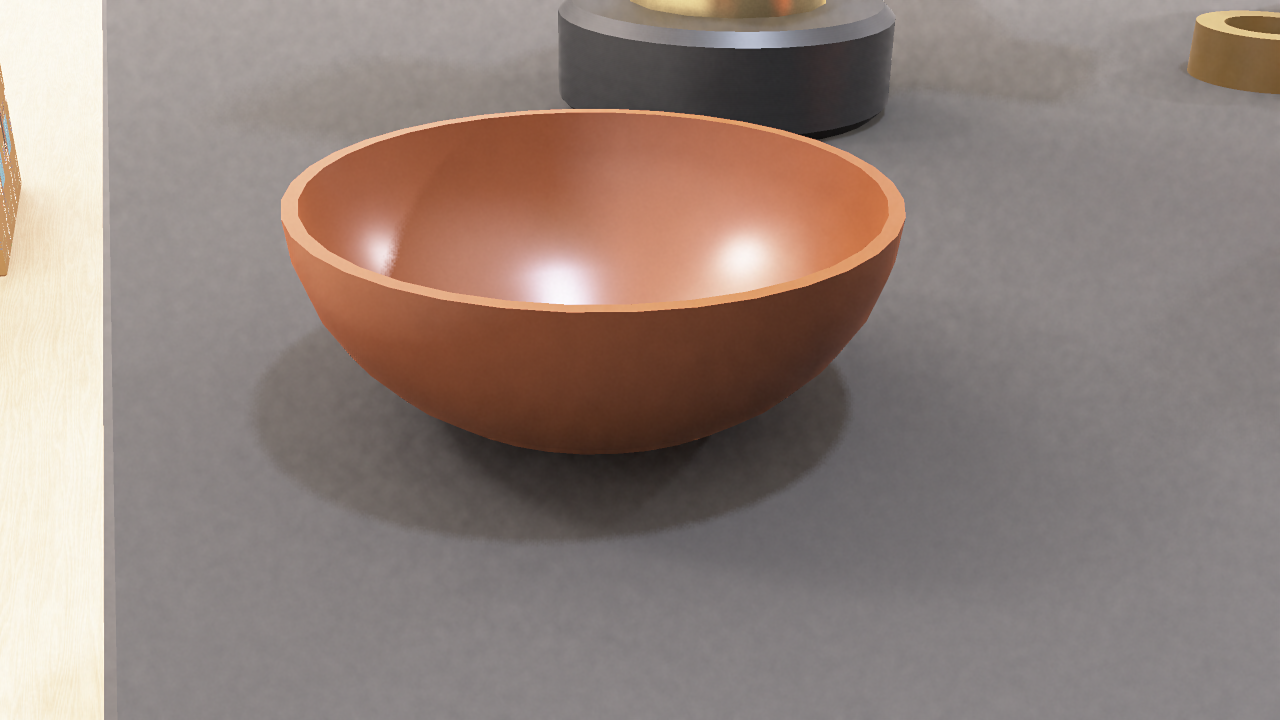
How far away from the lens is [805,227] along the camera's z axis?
11.71 inches

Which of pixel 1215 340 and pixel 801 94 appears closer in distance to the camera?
pixel 1215 340

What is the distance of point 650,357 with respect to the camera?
0.722 feet

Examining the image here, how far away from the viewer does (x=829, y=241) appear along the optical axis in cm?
29.0

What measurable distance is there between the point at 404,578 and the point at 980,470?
0.105 metres

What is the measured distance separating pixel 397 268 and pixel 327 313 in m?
0.055

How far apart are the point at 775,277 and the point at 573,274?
4.6 centimetres

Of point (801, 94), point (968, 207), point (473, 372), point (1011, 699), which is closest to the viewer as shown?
point (1011, 699)

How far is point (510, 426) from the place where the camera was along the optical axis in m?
0.236

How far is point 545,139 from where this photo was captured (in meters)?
0.316

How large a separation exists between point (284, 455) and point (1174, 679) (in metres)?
0.154

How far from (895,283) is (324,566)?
6.51 inches

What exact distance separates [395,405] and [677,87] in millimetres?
187

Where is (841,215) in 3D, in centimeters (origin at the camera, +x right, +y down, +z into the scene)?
(4.1, -2.9, 28.8)

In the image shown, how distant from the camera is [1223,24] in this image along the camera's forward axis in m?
0.519

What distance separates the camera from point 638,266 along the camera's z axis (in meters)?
0.315

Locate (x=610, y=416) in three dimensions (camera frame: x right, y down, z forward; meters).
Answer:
(-0.005, 0.009, 0.230)

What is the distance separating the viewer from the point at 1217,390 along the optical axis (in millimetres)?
289

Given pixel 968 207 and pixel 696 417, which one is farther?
pixel 968 207

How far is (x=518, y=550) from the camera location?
232 millimetres

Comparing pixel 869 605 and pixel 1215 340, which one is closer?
pixel 869 605

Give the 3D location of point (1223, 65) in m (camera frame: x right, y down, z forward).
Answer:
(0.209, -0.106, 0.511)

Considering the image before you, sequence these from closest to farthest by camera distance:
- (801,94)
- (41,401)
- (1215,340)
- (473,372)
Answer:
(473,372) → (1215,340) → (801,94) → (41,401)
